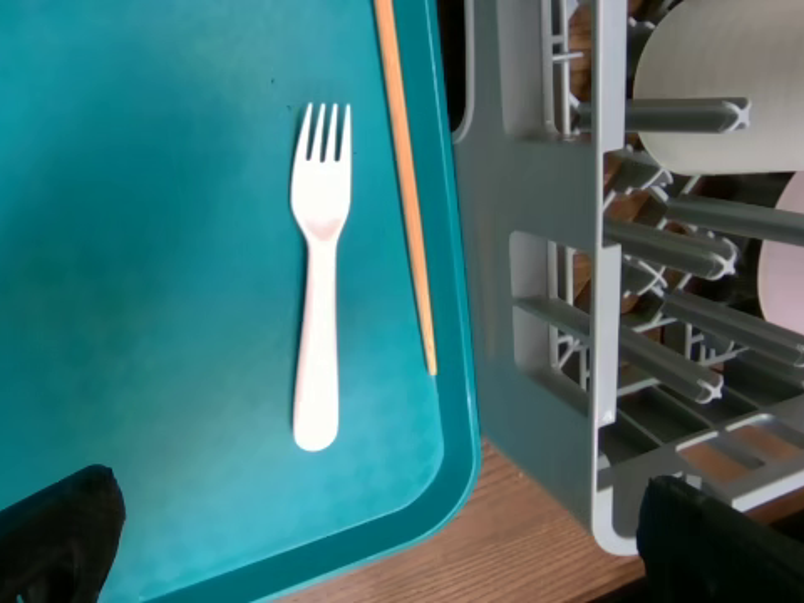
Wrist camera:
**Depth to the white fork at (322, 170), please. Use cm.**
22.7 centimeters

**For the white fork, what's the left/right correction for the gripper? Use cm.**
left by 2.4 centimeters

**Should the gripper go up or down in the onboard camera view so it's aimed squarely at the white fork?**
up

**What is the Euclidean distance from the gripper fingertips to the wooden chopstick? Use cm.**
17.1 centimeters

